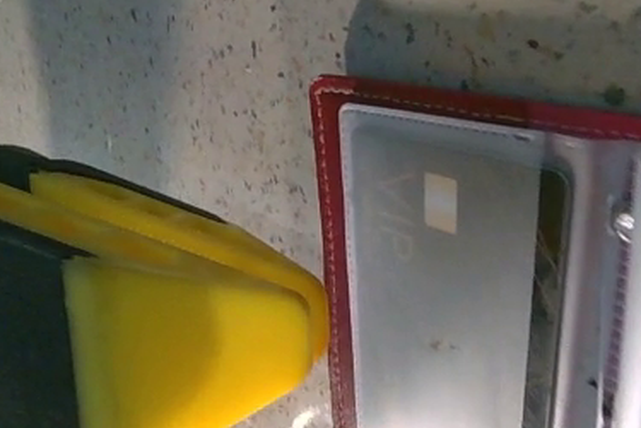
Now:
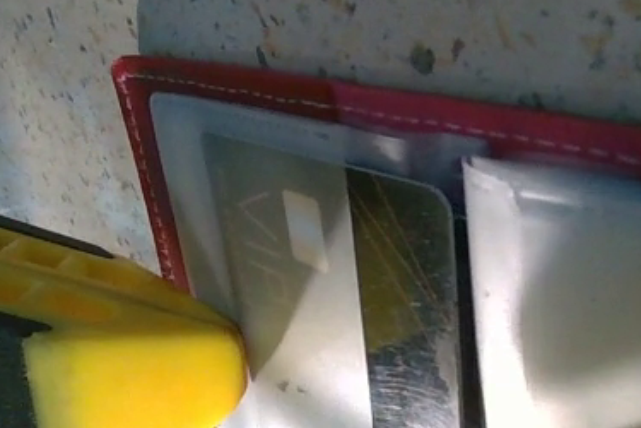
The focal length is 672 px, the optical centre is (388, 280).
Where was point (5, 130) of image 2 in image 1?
[169, 141]
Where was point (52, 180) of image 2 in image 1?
[210, 185]
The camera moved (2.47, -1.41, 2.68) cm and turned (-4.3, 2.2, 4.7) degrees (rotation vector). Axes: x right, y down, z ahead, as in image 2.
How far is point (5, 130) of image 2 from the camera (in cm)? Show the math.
Match in image 1: (169, 141)
Lens distortion: small
Corrected for the turn = (169, 141) rotated by (4.3, -2.2, -4.7) degrees = (123, 105)
Parallax in x = 123 - 5 = 118 px
Pixels from centre = 123 - 388 = -265 px
Depth = (focal length * move right - pixels from centre * move ahead) / parallax = (672 * 2.47 - (-265) * 2.68) / 118 = (1659.84 - (-710.2)) / 118 = 2370.04 / 118 = 20.1 cm
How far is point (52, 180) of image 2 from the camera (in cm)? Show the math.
Match in image 1: (210, 185)
Lens distortion: small
Corrected for the turn = (210, 185) rotated by (4.3, -2.2, -4.7) degrees = (170, 148)
Parallax in x = 170 - 52 = 118 px
Pixels from centre = 170 - 388 = -218 px
Depth = (focal length * move right - pixels from centre * move ahead) / parallax = (672 * 2.47 - (-218) * 2.68) / 118 = (1659.84 - (-584.24)) / 118 = 2244.08 / 118 = 19.0 cm
